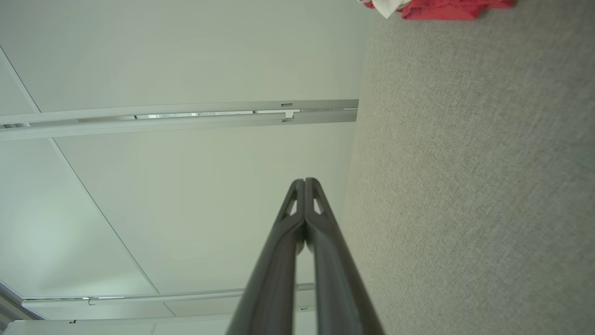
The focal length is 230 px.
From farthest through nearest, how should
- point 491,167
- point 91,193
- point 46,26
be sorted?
1. point 91,193
2. point 46,26
3. point 491,167

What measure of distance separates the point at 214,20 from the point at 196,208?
562 mm

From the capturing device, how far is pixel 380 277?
313 millimetres

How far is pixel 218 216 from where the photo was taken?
2.635ft

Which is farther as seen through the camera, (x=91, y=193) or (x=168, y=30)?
(x=91, y=193)

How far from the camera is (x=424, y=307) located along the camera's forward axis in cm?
21.5

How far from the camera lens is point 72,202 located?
716mm

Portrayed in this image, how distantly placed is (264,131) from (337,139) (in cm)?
21.9

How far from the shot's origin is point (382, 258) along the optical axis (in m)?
0.302

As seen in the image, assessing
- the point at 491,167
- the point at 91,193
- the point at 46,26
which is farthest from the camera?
the point at 91,193

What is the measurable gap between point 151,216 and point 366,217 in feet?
2.422

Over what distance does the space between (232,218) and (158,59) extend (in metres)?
0.533

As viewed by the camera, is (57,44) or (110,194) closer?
(57,44)

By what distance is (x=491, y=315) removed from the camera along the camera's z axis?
14.3 centimetres

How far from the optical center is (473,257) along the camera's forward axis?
0.154m

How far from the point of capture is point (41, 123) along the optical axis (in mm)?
574

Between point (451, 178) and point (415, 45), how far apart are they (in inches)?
4.88

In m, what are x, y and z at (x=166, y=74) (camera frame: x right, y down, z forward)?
(-0.311, -0.224, 0.545)

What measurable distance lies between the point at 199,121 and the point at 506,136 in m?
0.626

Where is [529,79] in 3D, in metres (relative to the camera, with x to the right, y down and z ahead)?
(0.120, -0.045, 0.112)

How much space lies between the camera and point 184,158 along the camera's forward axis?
671 mm

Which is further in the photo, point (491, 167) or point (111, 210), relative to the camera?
point (111, 210)

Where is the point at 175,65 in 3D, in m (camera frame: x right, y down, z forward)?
(-0.287, -0.242, 0.538)
